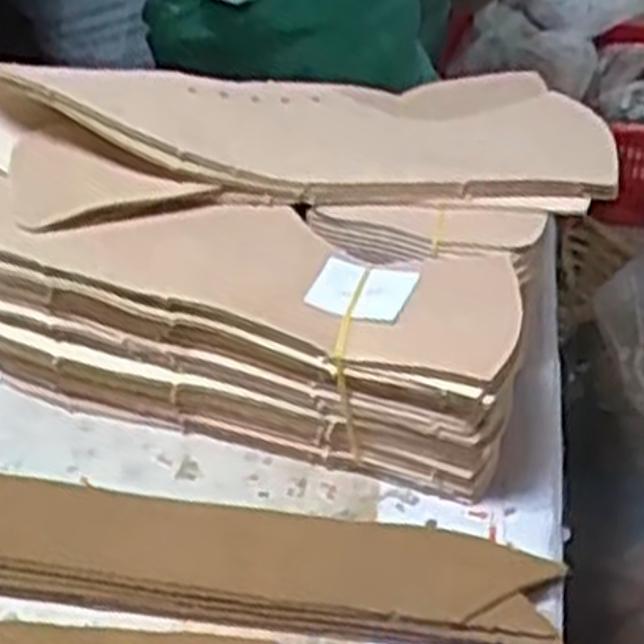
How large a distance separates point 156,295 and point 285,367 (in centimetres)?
5.4

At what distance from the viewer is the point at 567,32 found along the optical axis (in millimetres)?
2270

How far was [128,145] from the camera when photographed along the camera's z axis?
0.467 m

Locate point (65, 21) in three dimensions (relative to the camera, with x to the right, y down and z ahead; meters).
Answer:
(-0.471, -0.550, 2.225)

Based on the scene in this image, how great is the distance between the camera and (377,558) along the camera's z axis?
0.402 metres

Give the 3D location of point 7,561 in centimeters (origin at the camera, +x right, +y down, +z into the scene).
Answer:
(-10.9, 8.3, 40.7)

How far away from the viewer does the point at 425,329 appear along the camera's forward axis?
1.356 feet

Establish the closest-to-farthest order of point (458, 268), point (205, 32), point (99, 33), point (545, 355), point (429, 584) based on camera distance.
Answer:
point (429, 584) < point (458, 268) < point (545, 355) < point (205, 32) < point (99, 33)

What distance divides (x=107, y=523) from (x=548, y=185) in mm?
212

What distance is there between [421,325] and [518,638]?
4.37 inches

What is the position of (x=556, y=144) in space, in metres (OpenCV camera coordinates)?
(0.093, -0.070, 0.483)

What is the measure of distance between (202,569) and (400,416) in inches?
3.49

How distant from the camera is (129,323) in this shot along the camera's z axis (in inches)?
17.61

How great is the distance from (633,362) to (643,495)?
7.6cm

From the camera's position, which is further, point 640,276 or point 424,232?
point 640,276

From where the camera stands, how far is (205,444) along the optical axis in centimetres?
47.1

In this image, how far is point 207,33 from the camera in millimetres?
1709

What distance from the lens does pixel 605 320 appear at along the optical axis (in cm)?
73.5

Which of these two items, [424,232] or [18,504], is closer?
[18,504]

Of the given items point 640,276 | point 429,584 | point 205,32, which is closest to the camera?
point 429,584

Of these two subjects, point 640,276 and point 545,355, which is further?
point 640,276

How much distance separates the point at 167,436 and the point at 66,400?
49mm

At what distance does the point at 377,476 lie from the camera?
17.87 inches
